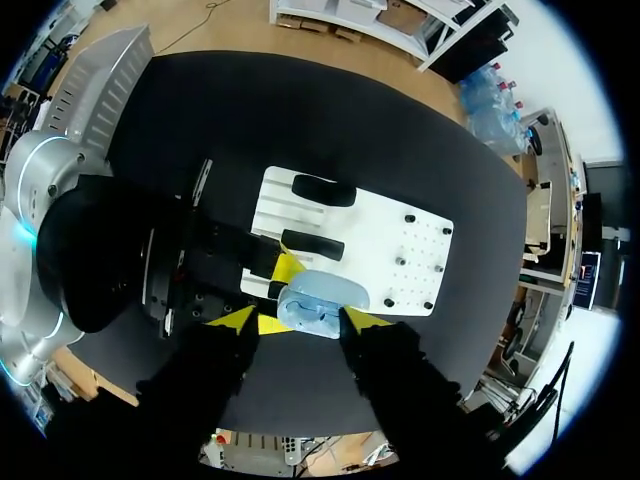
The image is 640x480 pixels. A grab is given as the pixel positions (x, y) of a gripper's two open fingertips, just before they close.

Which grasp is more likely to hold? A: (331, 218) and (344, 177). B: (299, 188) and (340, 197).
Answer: A

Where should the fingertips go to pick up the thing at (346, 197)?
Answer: [[315, 213], [324, 173]]

